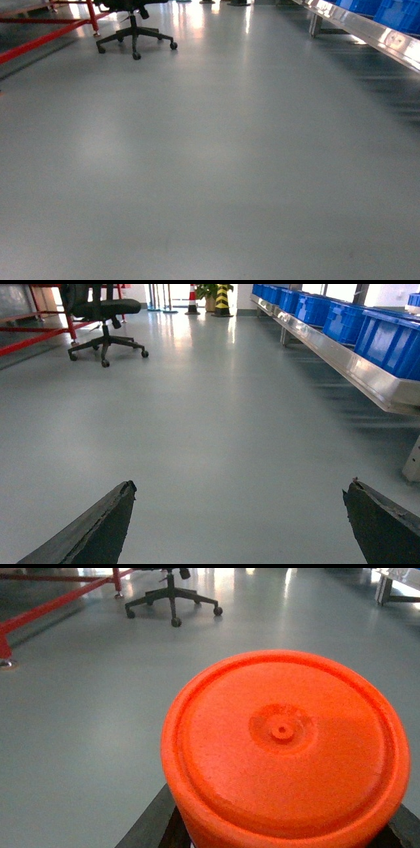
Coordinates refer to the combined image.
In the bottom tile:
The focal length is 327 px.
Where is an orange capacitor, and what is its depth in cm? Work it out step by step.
Position in the image: (287, 753)
Endpoints: (163, 770), (410, 770)
Span in the image = 410 − 163 = 247 px
Real span ≈ 4.7 cm
Depth = focal length × real span ÷ span in the image = 327 × 4.7 ÷ 247 = 6.2 cm
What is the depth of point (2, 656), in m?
1.46
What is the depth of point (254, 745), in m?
0.06
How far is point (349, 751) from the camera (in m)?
0.06
